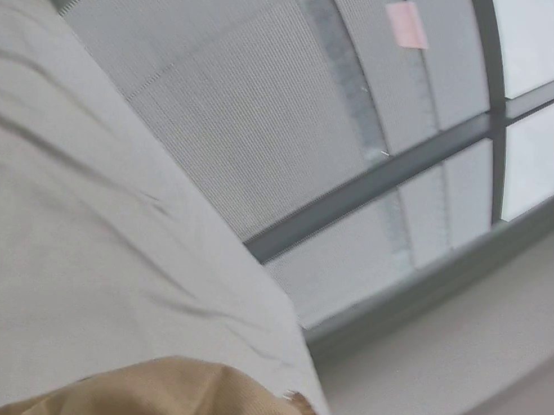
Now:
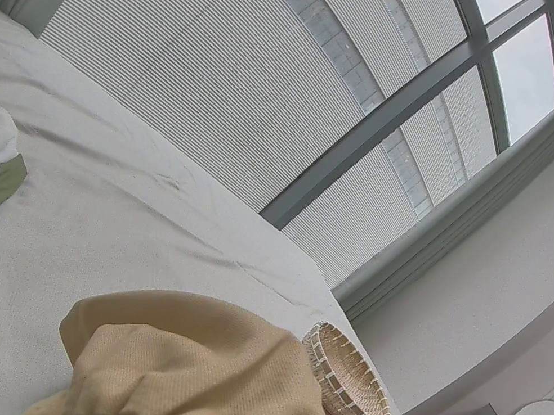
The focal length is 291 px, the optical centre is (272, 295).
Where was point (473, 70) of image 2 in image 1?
[485, 142]
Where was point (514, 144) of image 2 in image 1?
[508, 219]
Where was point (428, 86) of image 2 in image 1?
[437, 151]
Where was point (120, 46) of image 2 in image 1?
[138, 41]
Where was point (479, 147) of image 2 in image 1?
[473, 218]
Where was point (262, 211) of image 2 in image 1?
[248, 243]
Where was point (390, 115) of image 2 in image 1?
[393, 174]
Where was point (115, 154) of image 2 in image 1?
[101, 166]
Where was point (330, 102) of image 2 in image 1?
[338, 147]
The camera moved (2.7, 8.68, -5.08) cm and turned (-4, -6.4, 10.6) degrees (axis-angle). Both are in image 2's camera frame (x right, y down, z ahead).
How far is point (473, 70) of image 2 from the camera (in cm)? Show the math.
Match in image 1: (485, 142)
Lens distortion: too large to triangulate
Depth by eye ≈ 115.1 cm
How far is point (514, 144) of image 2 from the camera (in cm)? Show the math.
Match in image 1: (508, 219)
Lens distortion: too large to triangulate
Depth by eye ≈ 147.1 cm
